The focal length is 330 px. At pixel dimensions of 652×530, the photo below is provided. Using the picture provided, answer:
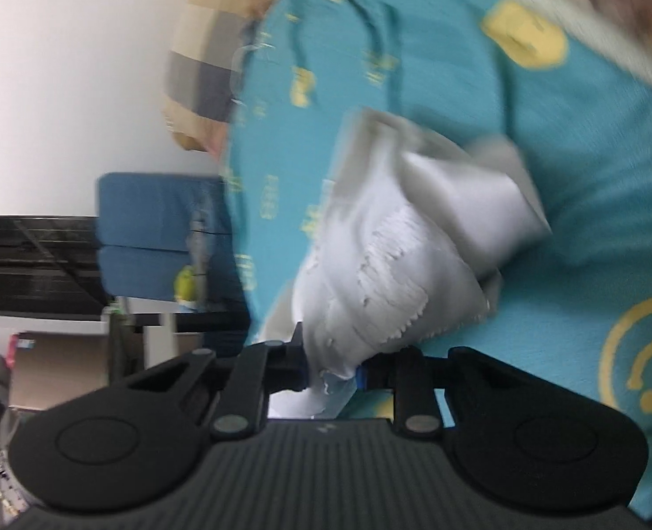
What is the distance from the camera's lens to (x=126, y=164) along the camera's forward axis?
1208 mm

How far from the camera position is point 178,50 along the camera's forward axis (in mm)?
829

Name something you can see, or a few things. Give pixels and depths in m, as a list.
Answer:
- white garment (411, 251): 0.092 m

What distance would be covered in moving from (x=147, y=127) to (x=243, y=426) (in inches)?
55.97

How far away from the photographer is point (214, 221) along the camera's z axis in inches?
43.37

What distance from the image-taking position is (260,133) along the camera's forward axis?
2.082ft

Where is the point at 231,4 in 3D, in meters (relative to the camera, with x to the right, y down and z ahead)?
(-0.273, -0.740, 0.689)

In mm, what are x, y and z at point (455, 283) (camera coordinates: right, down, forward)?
(39, 6, 93)

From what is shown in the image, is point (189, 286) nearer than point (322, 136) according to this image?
No

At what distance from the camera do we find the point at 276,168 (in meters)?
0.55

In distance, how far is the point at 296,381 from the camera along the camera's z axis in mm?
96

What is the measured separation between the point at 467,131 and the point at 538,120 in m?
0.06

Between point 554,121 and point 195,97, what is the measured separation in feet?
3.37

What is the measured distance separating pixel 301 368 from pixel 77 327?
2.42 meters

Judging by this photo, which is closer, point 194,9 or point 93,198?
point 194,9

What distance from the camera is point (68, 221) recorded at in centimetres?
130.2

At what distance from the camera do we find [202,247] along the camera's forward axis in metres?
1.13

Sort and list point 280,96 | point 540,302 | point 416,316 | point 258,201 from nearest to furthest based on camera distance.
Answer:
point 416,316 → point 540,302 → point 280,96 → point 258,201
